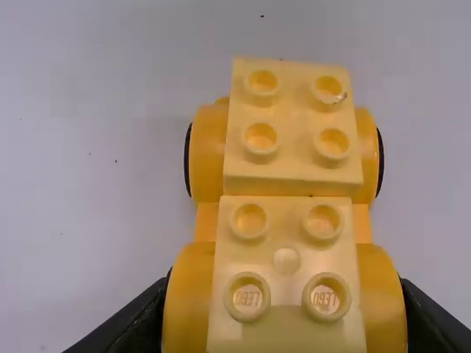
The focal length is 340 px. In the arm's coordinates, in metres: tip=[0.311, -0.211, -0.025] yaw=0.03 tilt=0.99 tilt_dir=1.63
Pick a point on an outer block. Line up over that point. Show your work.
Outer block: at (272, 333)
Going straight down, the gripper lands at: (280, 298)
Gap right in the picture ≈ 0.000 m
Gap up in the picture ≈ -0.012 m
Picture right, in the arm's axes = (cos(yaw), sin(yaw)) = (cos(0.03), sin(0.03)) = (1.000, 0.030)
Picture up, in the arm's axes = (-sin(yaw), cos(yaw)) = (-0.030, 1.000)
Move = gap right × picture right + gap up × picture up = 0.000 × (1.000, 0.030) + (-0.012) × (-0.030, 1.000) = (0.000, -0.012) m
Target = tip + move = (0.311, -0.211) + (0.000, -0.012) = (0.311, -0.223) m
Distance to move = √(0.000² + (-0.012)²) = 0.012 m
Already lined up (within 0.02 m)? 0.012 < 0.02, so yes
